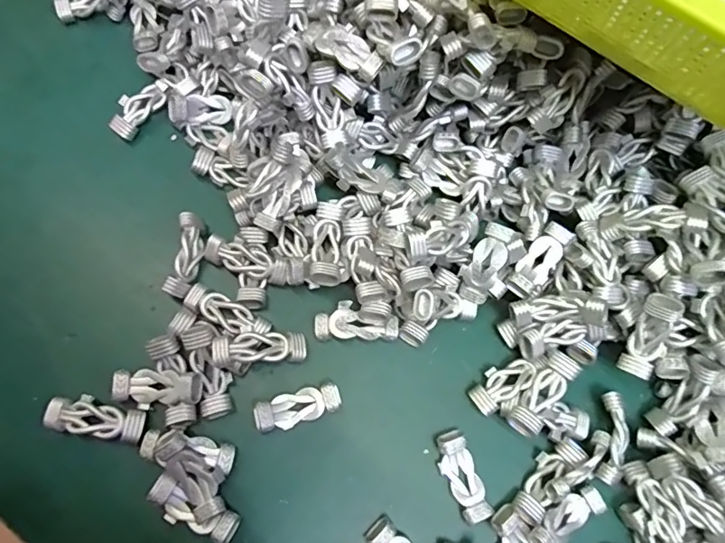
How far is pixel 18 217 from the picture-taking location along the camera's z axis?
0.276 meters

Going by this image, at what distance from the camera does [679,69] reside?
0.704 ft

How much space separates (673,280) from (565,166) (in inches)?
3.32

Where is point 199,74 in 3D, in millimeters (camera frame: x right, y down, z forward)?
(-94, -114, 292)

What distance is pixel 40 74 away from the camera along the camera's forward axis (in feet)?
0.974

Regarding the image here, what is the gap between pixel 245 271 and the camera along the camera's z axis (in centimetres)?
26.9

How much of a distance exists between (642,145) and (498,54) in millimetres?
101

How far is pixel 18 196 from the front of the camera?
279 millimetres

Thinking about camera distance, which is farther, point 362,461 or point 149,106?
point 149,106

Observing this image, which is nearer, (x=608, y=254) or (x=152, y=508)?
(x=152, y=508)

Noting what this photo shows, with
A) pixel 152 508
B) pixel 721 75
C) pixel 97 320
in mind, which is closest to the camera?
pixel 721 75

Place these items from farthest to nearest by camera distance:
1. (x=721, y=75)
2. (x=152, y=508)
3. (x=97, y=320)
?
(x=97, y=320) > (x=152, y=508) > (x=721, y=75)

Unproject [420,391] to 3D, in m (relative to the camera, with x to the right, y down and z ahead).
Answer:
(0.030, 0.062, 0.267)

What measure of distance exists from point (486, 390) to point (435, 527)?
7.0 centimetres

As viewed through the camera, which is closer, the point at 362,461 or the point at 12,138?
the point at 362,461

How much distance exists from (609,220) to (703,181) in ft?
0.148

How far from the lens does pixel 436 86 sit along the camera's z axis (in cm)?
26.7

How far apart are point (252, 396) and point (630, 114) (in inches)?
9.84

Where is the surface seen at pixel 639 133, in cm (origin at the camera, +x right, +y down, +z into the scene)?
(15.3, -7.6, 28.3)

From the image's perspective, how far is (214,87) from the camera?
29.5 cm

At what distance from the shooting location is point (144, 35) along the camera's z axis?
30.4cm

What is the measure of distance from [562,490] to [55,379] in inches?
9.91

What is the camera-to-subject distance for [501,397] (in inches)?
10.21
